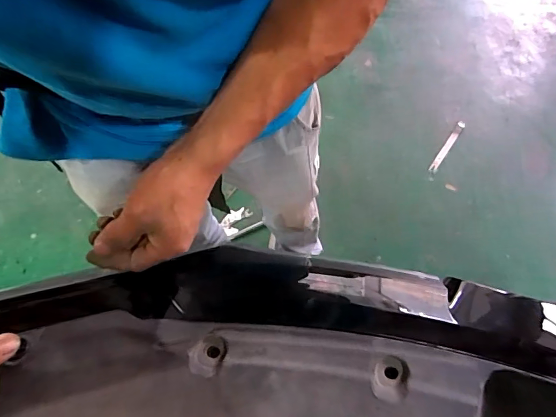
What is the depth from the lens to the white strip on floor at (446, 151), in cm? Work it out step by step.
Opposite edges: (463, 121), (430, 174)
True span across the view ≈ 20.9 cm
Span in the image = √((463 − 430)² + (174 − 121)²) = 62 px
Focal length ≈ 430 px
Depth = focal length × true span / span in the image = 430 × 20.9 / 62 = 145.0 cm
